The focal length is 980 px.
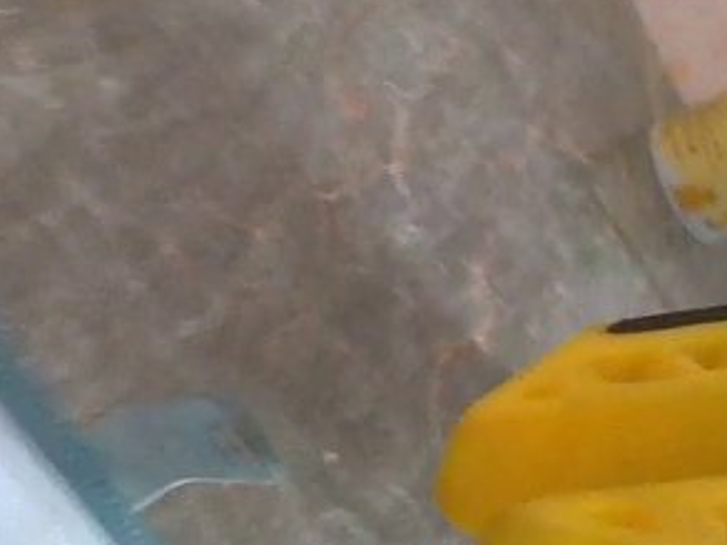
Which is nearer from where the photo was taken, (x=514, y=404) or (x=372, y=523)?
(x=514, y=404)

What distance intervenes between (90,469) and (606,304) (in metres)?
0.28

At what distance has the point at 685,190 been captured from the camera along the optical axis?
0.54m

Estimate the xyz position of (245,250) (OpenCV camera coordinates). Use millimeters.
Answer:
(-33, -6, 270)

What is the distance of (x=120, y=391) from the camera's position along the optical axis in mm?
220

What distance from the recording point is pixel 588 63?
52.0 cm

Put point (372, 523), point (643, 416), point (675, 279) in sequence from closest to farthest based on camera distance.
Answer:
point (643, 416)
point (372, 523)
point (675, 279)

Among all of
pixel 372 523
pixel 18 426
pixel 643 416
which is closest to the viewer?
pixel 643 416

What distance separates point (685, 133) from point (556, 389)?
430 millimetres

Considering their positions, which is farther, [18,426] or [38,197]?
[38,197]

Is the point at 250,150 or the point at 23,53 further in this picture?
the point at 250,150

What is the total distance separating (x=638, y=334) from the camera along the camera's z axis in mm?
154

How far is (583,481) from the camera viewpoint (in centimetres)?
13.7

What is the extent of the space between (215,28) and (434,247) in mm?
109

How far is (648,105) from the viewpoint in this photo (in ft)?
1.87

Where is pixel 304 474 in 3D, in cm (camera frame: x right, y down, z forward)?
(-1.6, 5.3, 25.8)

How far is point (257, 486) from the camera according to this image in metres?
0.24

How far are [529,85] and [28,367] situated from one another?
310 mm

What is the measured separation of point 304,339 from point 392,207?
7.5cm

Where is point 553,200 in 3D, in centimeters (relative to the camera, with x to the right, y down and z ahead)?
(7.9, -3.1, 43.3)

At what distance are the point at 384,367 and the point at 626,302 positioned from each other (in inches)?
7.36

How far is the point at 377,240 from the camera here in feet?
1.05

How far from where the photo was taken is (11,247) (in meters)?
0.21
